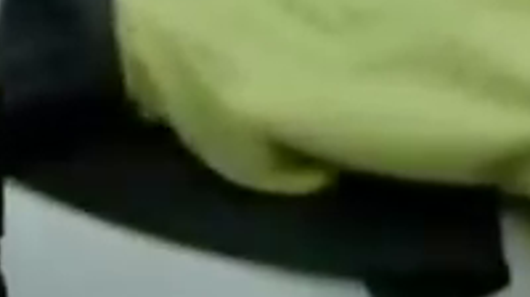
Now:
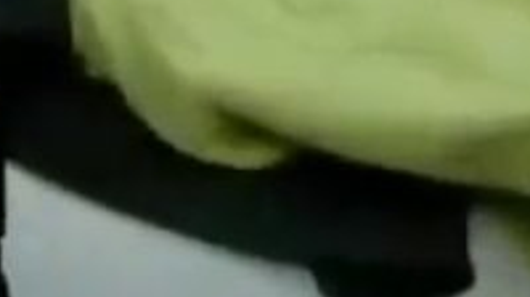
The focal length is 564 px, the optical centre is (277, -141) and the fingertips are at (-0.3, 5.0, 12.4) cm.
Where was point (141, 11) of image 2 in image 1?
[188, 50]
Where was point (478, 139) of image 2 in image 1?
[509, 148]
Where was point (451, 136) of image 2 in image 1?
[483, 147]
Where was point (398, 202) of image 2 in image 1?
[425, 212]
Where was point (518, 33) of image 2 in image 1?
out of view
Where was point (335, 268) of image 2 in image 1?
[385, 278]
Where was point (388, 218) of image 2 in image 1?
[423, 227]
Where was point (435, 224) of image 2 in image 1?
[462, 230]
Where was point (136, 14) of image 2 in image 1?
[183, 54]
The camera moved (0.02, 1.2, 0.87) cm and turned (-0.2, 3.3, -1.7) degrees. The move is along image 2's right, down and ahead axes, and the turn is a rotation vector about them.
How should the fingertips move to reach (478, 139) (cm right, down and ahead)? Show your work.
Match in image 1: (509, 148)
Lens distortion: too large to triangulate
Estimated depth ≈ 15.3 cm
Right of the camera ≈ 6.3 cm
Down from the camera ≈ 8.8 cm
Offset = (right, down, depth) − fingertips = (6.3, 8.8, 15.3) − (-0.3, 5.0, 12.4) = (6.6, 3.8, 2.9) cm
Is that point where the fingertips would close? no
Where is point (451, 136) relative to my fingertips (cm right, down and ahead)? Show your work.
Match in image 1: (483, 147)
Lens distortion: too large to triangulate
Estimated depth ≈ 15.2 cm
Right of the camera ≈ 5.4 cm
Down from the camera ≈ 8.5 cm
Offset = (right, down, depth) − fingertips = (5.4, 8.5, 15.2) − (-0.3, 5.0, 12.4) = (5.7, 3.5, 2.8) cm
Is that point where the fingertips would close? no
